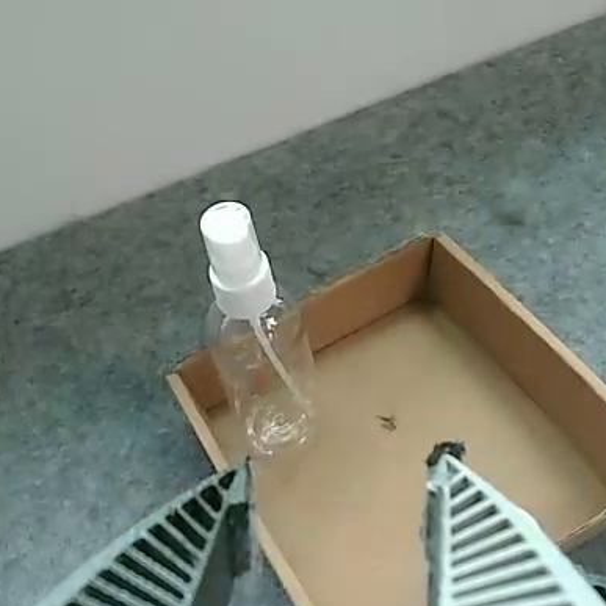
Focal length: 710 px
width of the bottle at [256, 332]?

The physical width of the bottle at [256, 332] comes out to 3.8 cm.

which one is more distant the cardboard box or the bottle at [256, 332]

Given the cardboard box and the bottle at [256, 332], the farther one from the lens is the cardboard box.

